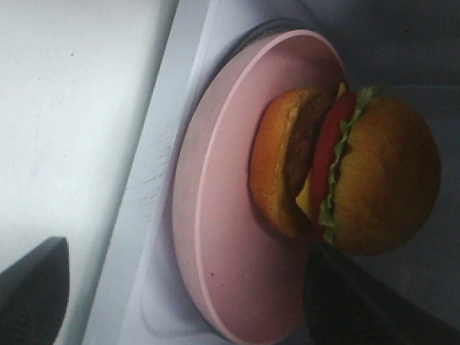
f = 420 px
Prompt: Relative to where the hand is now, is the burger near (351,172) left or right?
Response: right

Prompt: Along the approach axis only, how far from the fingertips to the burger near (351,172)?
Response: approximately 12.2 cm

